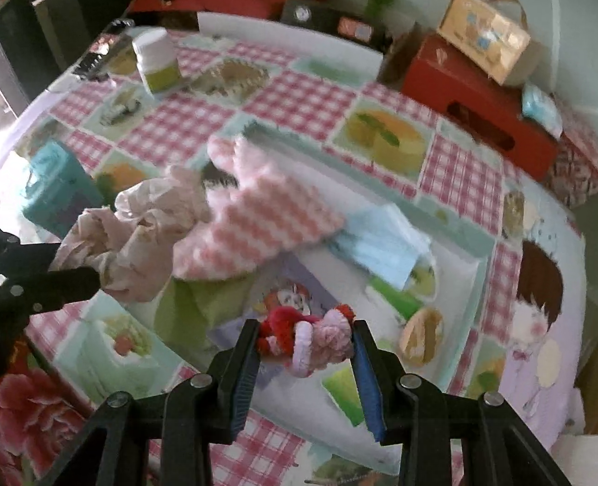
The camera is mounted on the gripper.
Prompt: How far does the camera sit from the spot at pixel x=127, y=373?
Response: Estimated at 19.9 centimeters.

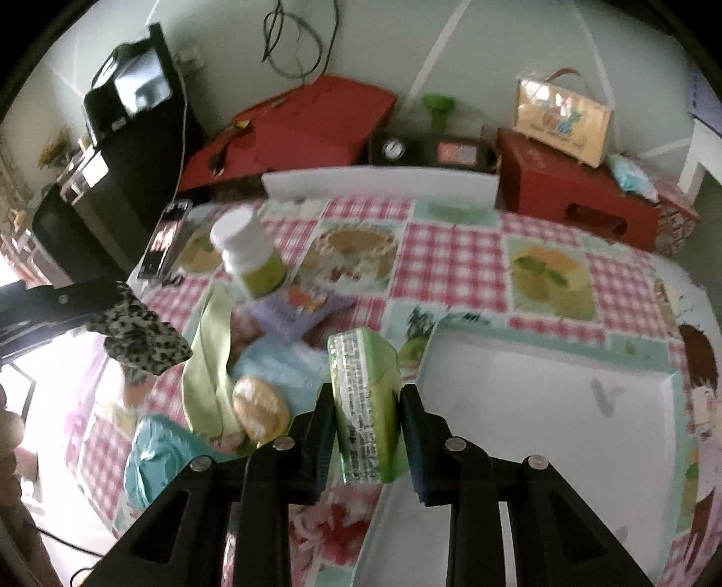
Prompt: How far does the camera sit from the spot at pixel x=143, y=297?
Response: Estimated at 34.5 centimeters.

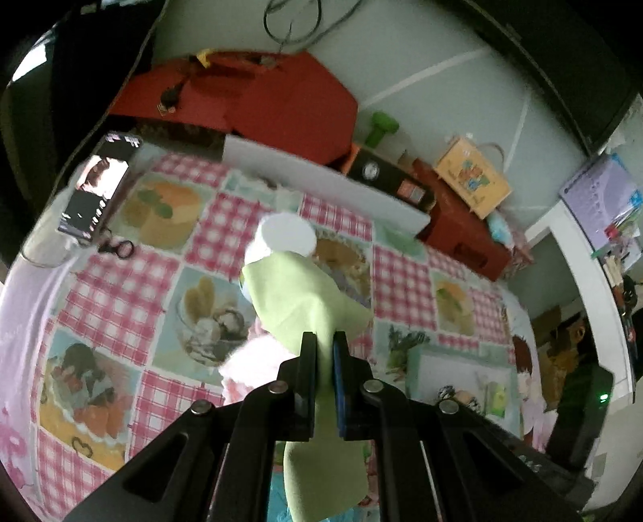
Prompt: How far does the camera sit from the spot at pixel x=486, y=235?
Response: Estimated at 54.4 centimeters.

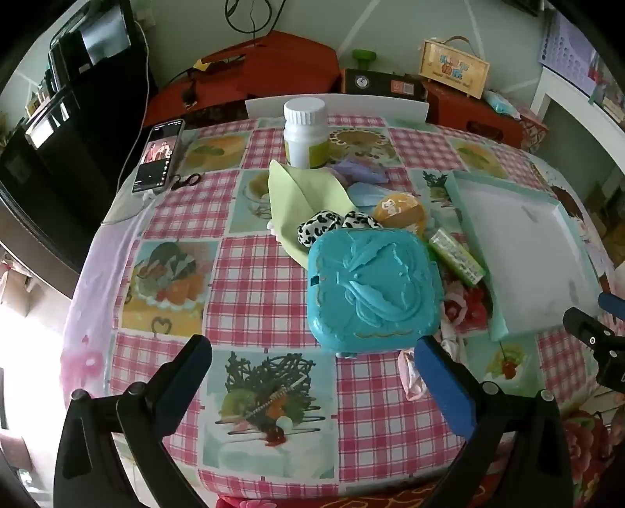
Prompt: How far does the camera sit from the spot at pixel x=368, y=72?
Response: Estimated at 35.7 centimeters.

